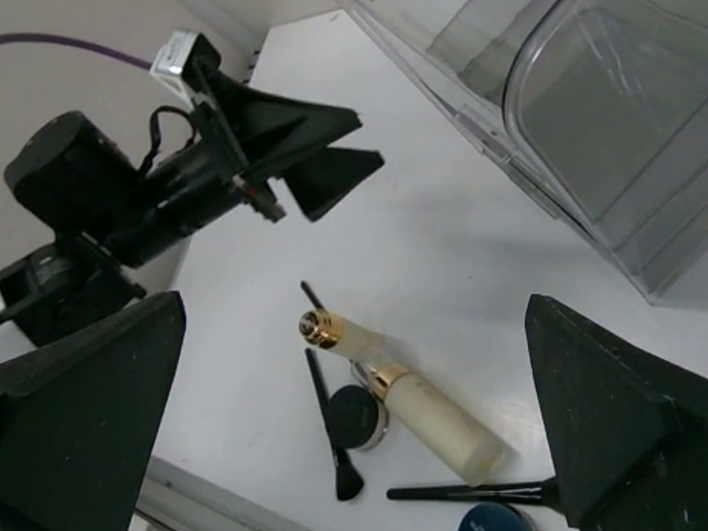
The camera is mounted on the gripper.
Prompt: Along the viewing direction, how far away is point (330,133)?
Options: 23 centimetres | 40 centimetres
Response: 40 centimetres

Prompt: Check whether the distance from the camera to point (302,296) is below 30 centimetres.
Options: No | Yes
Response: No

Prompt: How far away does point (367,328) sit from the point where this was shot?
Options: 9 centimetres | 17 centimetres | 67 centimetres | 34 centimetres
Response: 67 centimetres

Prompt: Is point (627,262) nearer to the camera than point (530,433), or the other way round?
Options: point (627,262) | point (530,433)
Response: point (627,262)

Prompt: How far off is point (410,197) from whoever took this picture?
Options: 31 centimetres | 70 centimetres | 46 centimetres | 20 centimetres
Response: 70 centimetres

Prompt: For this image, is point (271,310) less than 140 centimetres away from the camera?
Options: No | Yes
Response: Yes

